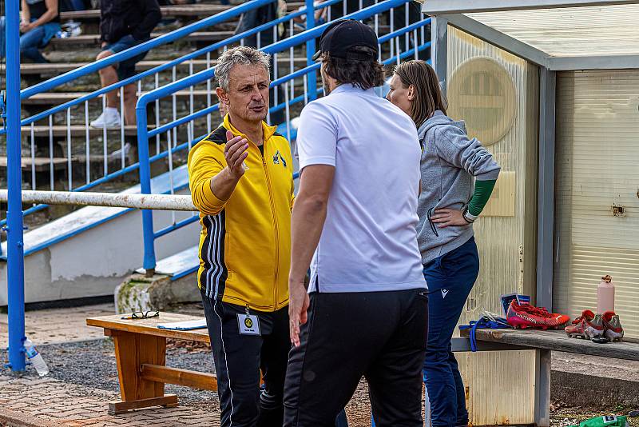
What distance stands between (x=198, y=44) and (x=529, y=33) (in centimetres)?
1694

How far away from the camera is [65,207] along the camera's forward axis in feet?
69.5

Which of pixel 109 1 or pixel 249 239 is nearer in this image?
pixel 249 239

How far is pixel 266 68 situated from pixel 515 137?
106 inches

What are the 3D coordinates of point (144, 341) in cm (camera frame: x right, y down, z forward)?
(-99, 72, 1231)

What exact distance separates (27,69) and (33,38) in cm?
105

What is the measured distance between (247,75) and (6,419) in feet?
12.1

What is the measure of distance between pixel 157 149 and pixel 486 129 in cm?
985

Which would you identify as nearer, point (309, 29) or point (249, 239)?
point (249, 239)

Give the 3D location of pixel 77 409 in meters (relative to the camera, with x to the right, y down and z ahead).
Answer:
(-1.36, 1.10, 12.17)

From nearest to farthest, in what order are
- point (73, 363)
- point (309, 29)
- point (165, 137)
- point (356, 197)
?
point (356, 197) < point (73, 363) < point (309, 29) < point (165, 137)

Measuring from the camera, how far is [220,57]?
8.91 m

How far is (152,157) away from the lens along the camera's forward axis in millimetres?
19937

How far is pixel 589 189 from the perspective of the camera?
11.6m

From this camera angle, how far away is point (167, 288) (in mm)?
17281

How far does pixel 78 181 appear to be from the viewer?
21.7m

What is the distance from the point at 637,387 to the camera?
11766 millimetres

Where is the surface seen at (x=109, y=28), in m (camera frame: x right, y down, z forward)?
(-2.28, -2.01, 23.56)

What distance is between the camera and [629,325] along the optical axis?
11430 millimetres

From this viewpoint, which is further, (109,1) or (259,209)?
(109,1)

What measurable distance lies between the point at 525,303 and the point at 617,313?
79 cm

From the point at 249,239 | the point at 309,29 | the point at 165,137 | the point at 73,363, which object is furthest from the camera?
the point at 165,137

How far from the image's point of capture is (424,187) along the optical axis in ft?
32.8
